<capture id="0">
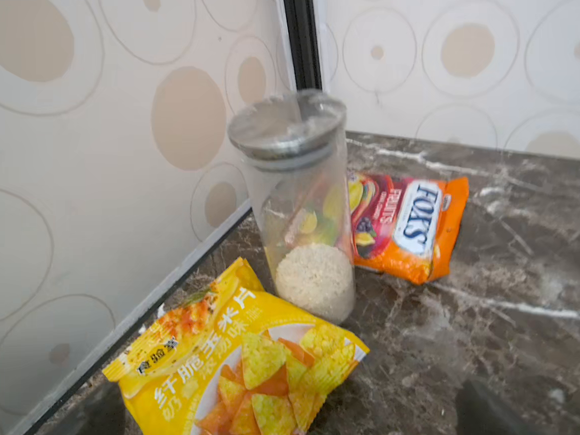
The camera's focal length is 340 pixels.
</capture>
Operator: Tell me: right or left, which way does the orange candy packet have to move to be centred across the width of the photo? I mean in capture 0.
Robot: left
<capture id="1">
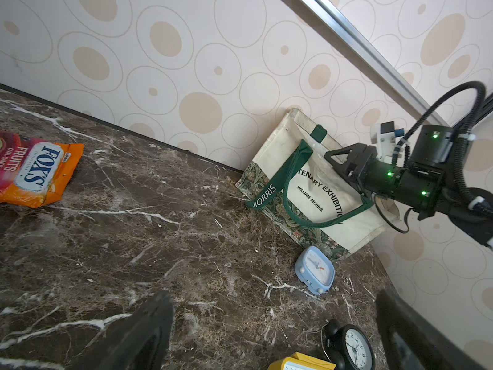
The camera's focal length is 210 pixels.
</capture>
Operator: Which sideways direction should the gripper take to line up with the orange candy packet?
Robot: left
